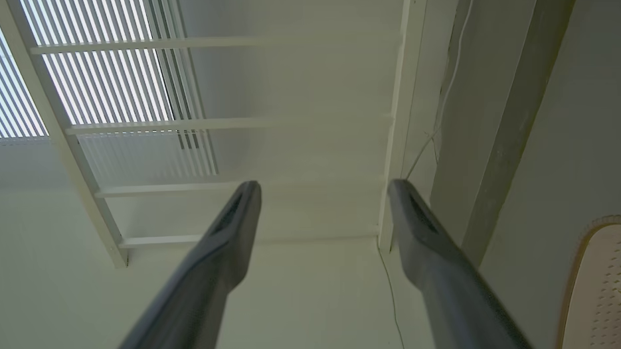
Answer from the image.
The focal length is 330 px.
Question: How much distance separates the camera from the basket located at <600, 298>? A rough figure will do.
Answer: 41 cm

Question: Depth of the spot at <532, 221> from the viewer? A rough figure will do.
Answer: 69 cm

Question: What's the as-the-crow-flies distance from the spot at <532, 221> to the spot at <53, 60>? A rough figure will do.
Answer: 113 cm

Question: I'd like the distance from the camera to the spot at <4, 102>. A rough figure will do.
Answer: 102 cm

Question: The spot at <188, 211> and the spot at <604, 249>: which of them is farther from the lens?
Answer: The spot at <188, 211>

